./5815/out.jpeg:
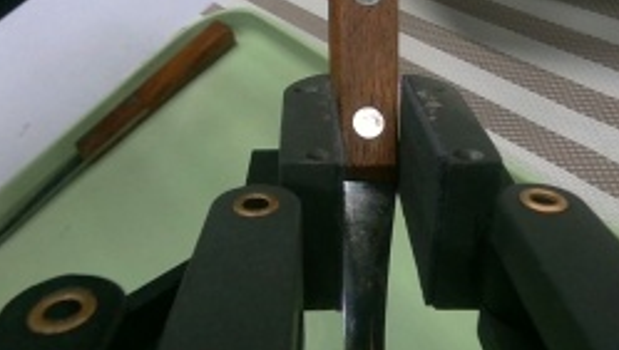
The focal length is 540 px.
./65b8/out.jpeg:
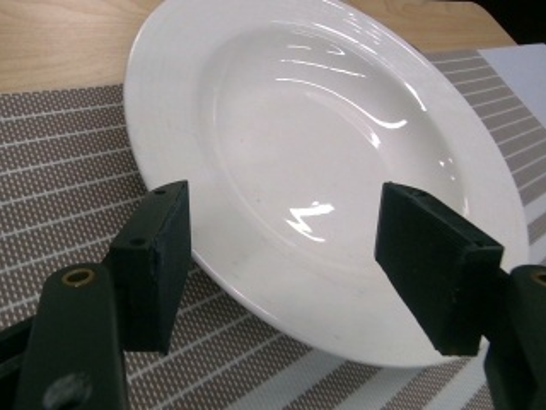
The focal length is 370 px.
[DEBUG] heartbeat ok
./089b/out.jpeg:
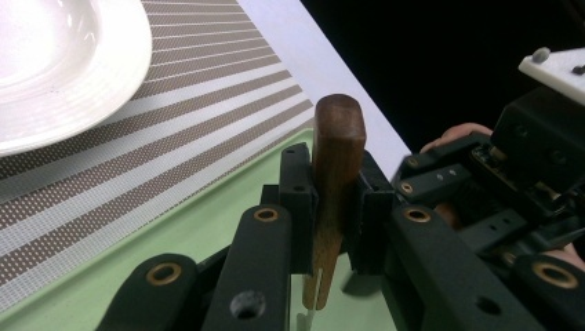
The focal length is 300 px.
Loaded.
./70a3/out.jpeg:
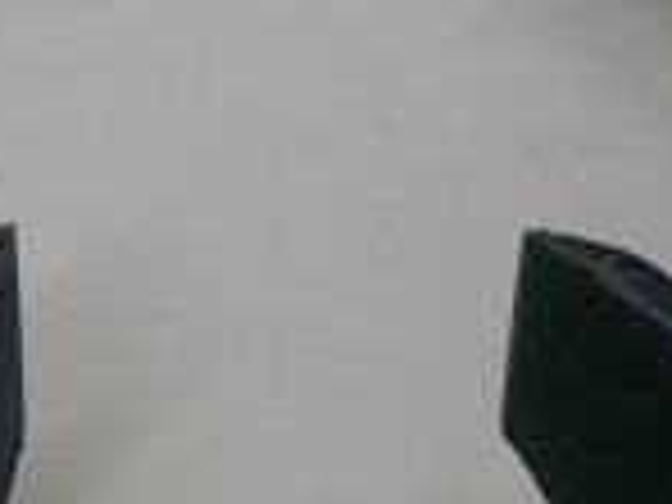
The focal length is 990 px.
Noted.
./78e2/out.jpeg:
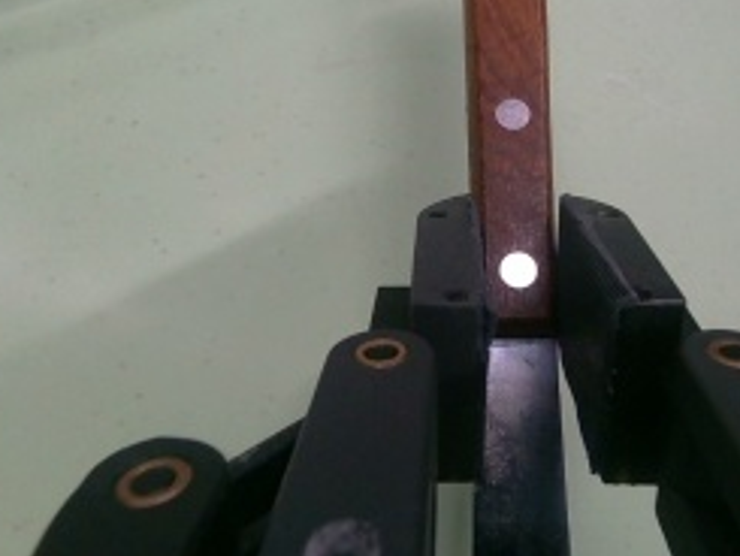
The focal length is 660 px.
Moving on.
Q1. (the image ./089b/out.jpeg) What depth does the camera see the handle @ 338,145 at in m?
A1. Relative to the camera, the handle @ 338,145 sits at a depth of 0.079 metres.

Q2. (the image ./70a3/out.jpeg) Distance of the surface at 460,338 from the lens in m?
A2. The estimated depth of the surface at 460,338 from the camera is 0.200 metres.

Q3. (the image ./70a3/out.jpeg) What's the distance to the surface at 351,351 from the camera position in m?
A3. The estimated depth of the surface at 351,351 from the camera is 0.182 metres.

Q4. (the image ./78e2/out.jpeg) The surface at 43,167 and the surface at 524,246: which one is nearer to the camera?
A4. Between the surface at 43,167 and the surface at 524,246, the one that comes first in depth is the surface at 524,246.

